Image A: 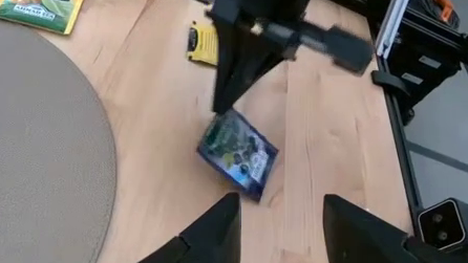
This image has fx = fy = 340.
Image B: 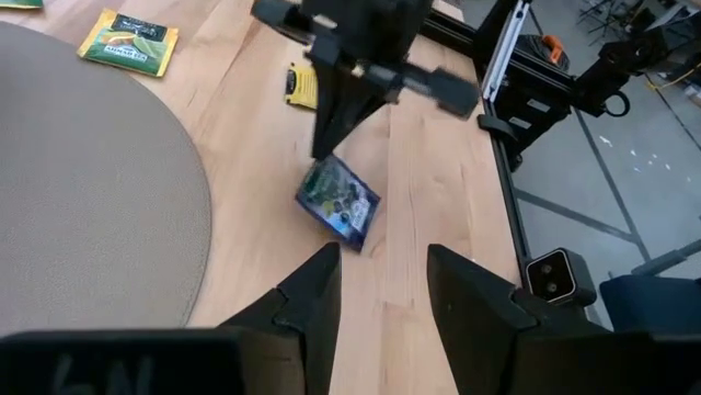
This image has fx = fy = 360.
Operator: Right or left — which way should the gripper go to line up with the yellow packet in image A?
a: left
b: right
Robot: a
